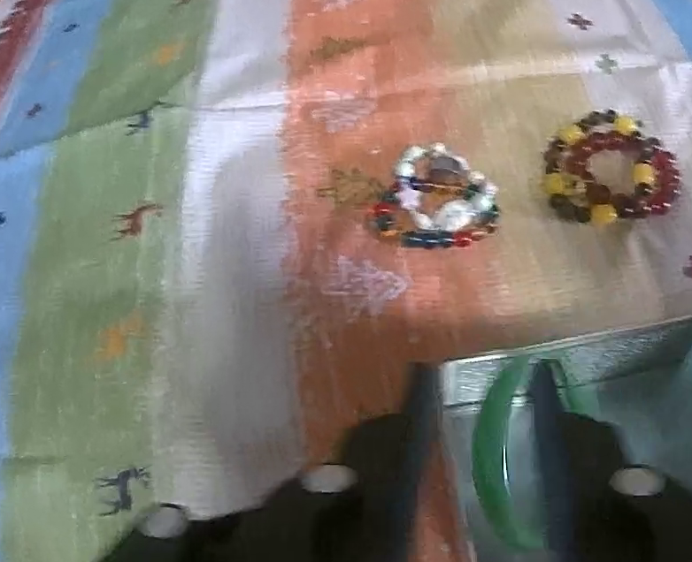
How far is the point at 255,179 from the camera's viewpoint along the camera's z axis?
0.33 m

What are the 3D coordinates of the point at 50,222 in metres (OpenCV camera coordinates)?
(-0.209, -0.036, 0.339)

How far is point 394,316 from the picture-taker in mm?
279

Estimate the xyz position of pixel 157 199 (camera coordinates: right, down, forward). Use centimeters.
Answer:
(-12.2, -4.9, 33.2)

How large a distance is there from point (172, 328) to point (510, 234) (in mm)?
196

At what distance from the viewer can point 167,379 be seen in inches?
10.77

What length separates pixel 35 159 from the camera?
371 mm

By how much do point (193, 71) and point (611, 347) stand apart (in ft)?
1.14

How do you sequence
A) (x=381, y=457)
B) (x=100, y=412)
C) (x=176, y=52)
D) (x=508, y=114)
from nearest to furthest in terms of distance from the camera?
1. (x=381, y=457)
2. (x=100, y=412)
3. (x=508, y=114)
4. (x=176, y=52)

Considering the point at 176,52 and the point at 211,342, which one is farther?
the point at 176,52

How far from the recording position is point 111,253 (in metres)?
0.32

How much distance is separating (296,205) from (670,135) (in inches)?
9.91

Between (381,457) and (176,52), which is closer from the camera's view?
(381,457)

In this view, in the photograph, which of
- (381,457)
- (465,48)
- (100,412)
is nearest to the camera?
(381,457)

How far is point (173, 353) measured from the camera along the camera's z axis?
281 millimetres

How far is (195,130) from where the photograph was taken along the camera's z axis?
1.163ft

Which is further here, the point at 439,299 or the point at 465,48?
the point at 465,48

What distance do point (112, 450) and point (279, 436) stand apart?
9.4 centimetres

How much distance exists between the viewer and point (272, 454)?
0.25 metres

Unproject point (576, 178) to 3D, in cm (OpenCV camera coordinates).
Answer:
(13.8, -6.2, 30.3)

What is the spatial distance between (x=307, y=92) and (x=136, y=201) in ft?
0.45

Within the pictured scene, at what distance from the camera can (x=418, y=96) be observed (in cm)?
35.2

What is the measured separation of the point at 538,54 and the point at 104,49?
1.209 ft
